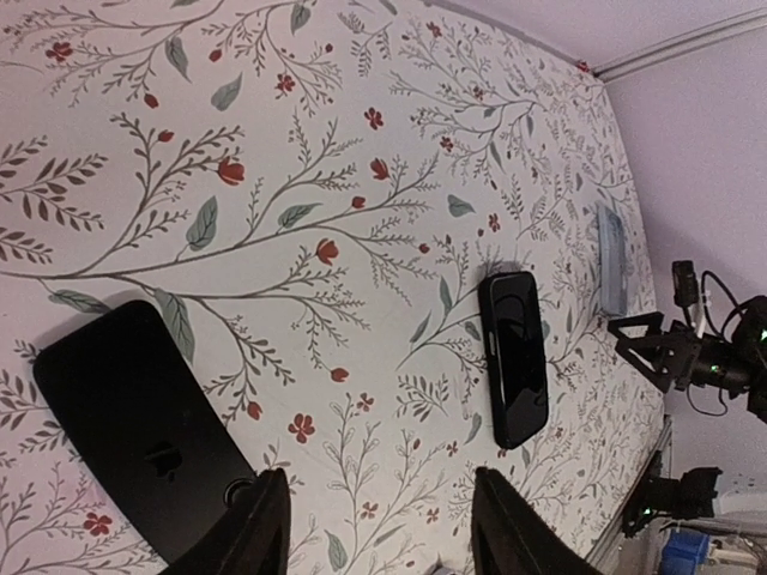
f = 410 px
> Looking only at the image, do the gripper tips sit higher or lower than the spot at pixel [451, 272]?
Lower.
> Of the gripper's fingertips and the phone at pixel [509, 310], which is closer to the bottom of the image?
The gripper's fingertips.
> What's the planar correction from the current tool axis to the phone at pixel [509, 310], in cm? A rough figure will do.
11 centimetres right and 8 centimetres down.
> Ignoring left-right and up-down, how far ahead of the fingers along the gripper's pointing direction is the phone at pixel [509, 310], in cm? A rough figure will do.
22 centimetres.
